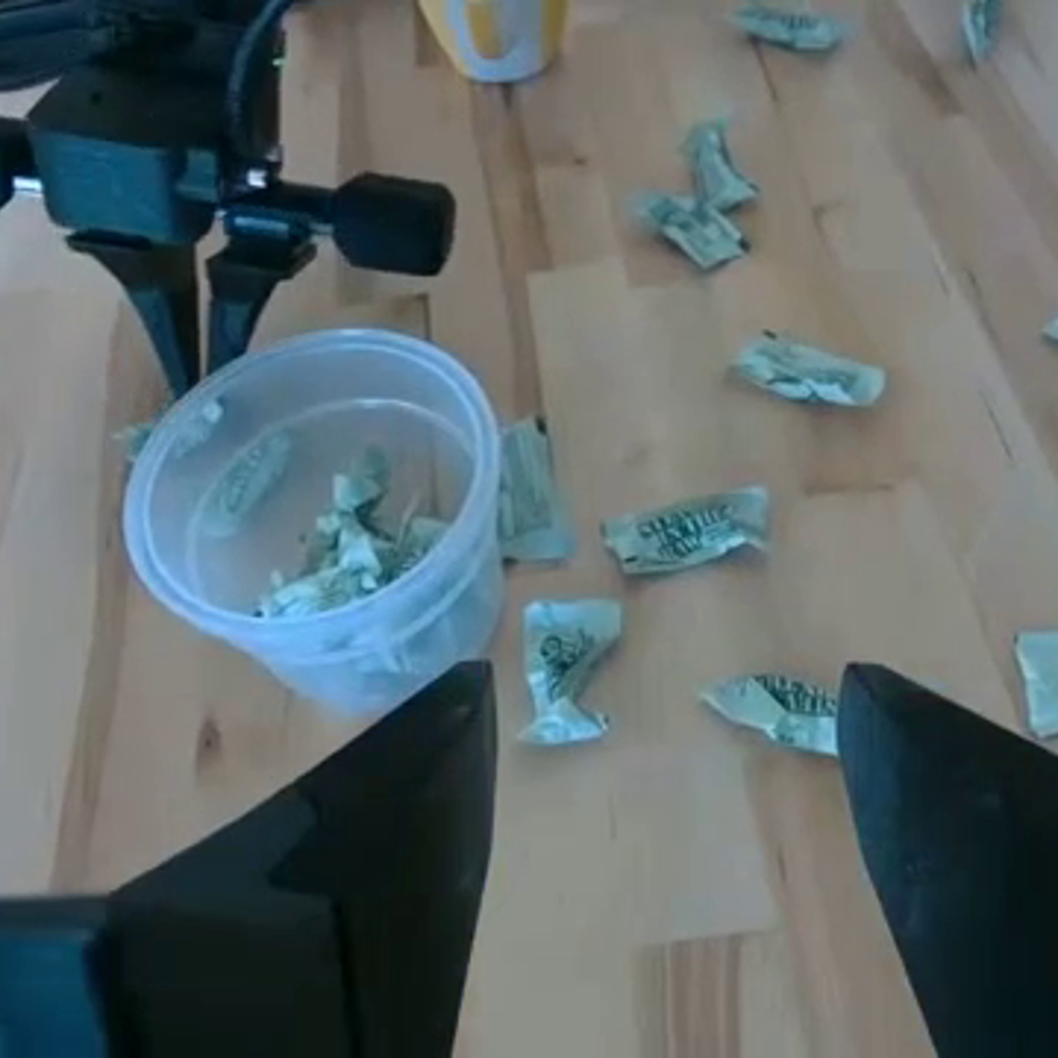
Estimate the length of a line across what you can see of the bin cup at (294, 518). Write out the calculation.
True size ≈ 10.4 cm
Edge pixels: (121, 515), (498, 523)
Size in the image = √((498 - 121)² + (523 - 515)²) = 377 px
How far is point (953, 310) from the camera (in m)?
0.385
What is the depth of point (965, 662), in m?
0.303
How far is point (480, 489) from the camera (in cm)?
25.7
